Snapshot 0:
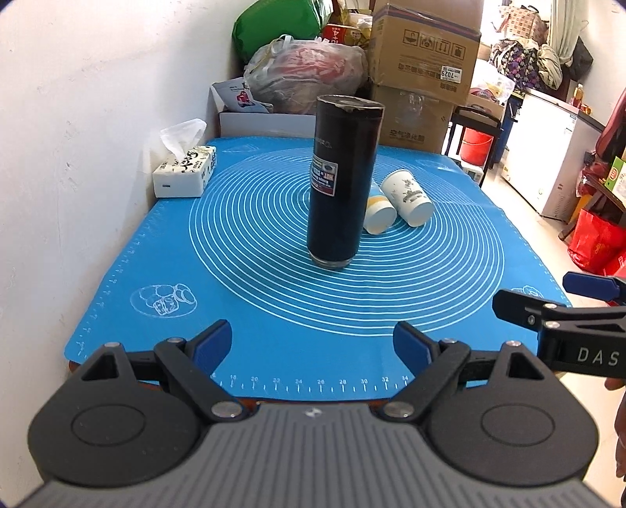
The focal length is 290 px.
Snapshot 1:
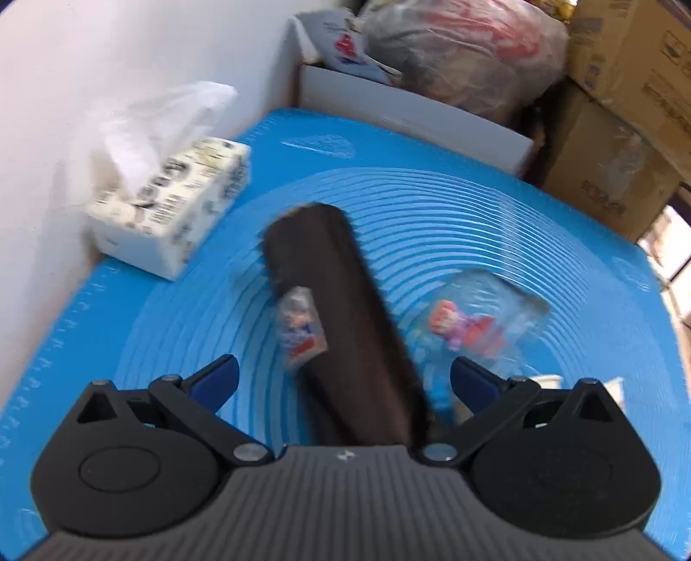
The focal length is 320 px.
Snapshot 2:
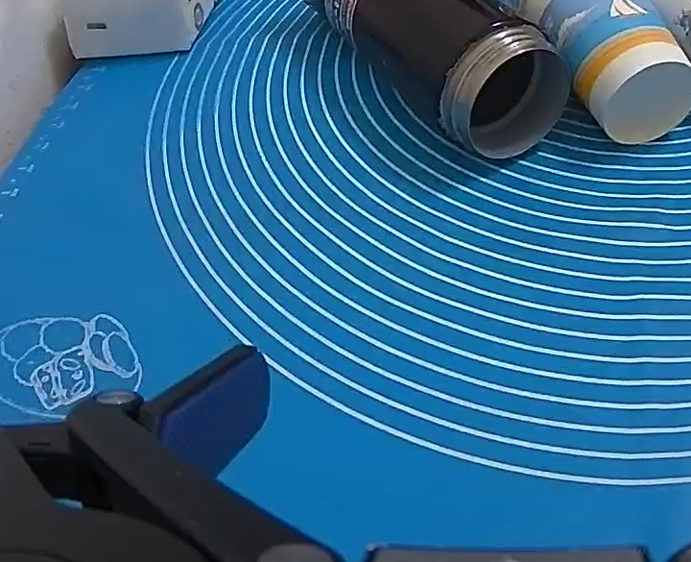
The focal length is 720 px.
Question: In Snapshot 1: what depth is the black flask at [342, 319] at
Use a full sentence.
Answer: The black flask at [342, 319] lies at roughly 14.8 cm from the camera.

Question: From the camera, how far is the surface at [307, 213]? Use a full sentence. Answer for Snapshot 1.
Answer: The camera is separated from the surface at [307, 213] by 18.5 cm.

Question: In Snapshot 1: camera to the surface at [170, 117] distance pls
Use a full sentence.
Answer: Relative to the camera, the surface at [170, 117] sits at a depth of 19.0 cm.

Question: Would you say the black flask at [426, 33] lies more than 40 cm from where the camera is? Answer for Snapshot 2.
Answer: no

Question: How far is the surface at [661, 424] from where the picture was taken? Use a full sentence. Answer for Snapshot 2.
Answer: The estimated depth of the surface at [661, 424] from the camera is 21.6 cm.

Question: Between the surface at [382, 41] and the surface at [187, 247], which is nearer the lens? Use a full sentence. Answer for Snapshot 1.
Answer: For the surface at [187, 247] versus the surface at [382, 41], closer to the camera is the surface at [187, 247].

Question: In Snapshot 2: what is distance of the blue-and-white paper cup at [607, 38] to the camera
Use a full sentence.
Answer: From the lens, the blue-and-white paper cup at [607, 38] is about 28.4 cm away.

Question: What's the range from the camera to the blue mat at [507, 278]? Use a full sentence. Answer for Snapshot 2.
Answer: The blue mat at [507, 278] has a depth from the camera of 26.9 cm.

